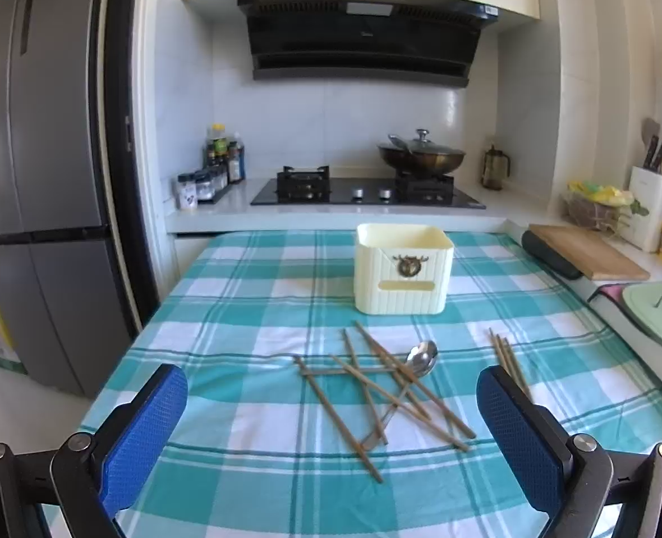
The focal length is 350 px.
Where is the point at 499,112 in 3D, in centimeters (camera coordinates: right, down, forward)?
(75.1, -69.7, 130.2)

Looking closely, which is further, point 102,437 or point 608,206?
point 608,206

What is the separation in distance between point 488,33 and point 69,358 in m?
2.281

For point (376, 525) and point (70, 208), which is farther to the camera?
point (70, 208)

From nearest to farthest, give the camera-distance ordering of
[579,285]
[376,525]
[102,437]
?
[102,437]
[376,525]
[579,285]

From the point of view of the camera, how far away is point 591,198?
2.766ft

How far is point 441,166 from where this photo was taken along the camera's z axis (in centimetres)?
107.9

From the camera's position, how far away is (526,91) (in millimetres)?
1057

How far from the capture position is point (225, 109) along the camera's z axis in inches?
51.88

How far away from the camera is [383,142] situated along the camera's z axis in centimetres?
139.9

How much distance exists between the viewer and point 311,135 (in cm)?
138.5

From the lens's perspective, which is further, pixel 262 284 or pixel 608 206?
pixel 608 206

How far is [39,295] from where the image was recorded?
97.3cm

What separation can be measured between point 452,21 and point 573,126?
57.1 cm

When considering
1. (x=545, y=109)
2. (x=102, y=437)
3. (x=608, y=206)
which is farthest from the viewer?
(x=545, y=109)

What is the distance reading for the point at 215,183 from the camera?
1.108m

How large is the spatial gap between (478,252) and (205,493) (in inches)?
31.84

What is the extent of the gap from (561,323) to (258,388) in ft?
1.773

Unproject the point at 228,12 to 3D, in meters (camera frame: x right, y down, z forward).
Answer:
(-0.394, -0.992, 1.026)

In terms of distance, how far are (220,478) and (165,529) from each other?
0.085 m

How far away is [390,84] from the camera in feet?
4.250

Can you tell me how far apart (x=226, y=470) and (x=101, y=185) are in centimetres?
87.9

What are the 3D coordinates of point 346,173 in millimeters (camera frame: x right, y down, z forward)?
(68, -407, 1445)
